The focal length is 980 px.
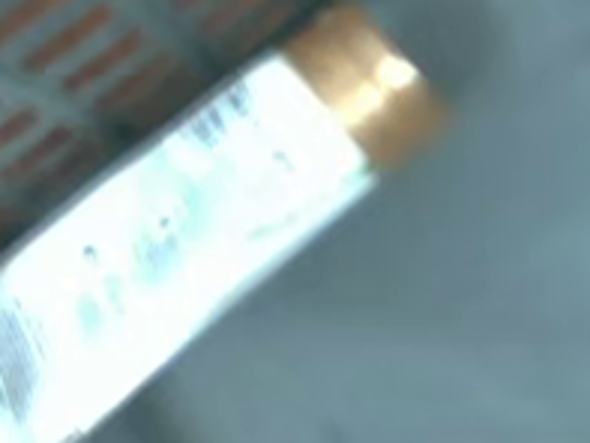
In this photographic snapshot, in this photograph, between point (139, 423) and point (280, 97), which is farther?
point (139, 423)

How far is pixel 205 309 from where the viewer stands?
0.918 ft

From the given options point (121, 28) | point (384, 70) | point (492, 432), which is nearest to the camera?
point (121, 28)

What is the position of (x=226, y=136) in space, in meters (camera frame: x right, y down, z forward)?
(-0.020, -0.025, 0.282)

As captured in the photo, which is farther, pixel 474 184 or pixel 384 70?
pixel 474 184

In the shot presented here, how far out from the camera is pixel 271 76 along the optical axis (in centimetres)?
28.0

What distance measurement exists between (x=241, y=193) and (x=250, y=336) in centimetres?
6.1

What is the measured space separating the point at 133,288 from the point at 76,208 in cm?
3.6

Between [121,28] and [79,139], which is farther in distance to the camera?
[79,139]

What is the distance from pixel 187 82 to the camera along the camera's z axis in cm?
29.1

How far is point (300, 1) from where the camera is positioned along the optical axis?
11.22 inches

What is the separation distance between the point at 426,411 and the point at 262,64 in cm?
12.0

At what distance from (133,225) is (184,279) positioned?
2.3cm

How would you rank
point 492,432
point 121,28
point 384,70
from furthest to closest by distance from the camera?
point 492,432, point 384,70, point 121,28

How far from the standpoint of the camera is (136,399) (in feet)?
1.069

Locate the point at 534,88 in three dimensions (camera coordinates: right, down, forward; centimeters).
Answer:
(7.5, -4.2, 30.8)

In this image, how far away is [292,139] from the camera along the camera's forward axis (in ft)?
0.912

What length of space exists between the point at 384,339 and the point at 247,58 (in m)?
0.099

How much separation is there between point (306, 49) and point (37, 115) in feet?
0.257

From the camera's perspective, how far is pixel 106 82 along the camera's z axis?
0.261 m

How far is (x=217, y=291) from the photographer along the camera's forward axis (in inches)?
11.00

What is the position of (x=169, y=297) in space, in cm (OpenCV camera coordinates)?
(-3.6, 2.2, 28.1)

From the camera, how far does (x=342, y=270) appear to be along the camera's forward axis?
0.316 m
